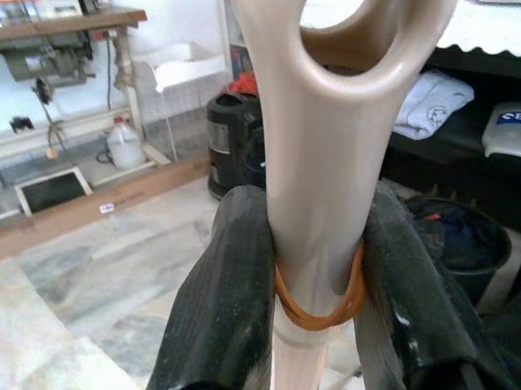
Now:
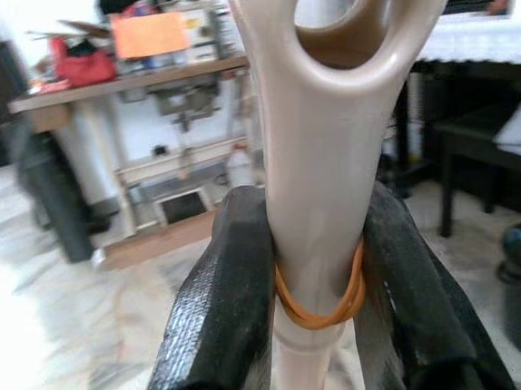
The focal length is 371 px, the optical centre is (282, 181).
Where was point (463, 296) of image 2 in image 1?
on the gripper
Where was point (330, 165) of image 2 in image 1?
moved
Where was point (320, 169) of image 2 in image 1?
moved
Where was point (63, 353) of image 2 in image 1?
out of view
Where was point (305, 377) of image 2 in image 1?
moved
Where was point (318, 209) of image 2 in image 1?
moved
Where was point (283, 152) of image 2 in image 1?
moved
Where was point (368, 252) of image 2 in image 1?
on the gripper
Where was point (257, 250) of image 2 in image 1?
on the gripper
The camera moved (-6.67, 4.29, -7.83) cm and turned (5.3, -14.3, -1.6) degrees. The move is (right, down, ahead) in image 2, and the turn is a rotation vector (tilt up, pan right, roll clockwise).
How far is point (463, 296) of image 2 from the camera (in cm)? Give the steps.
Same point in image 1: it moves with the camera, so can't triangulate
Depth by eye ≈ 6.6 cm
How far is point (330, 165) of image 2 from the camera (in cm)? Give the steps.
Same point in image 1: it moved, so can't triangulate
Depth by eye ≈ 6.2 cm
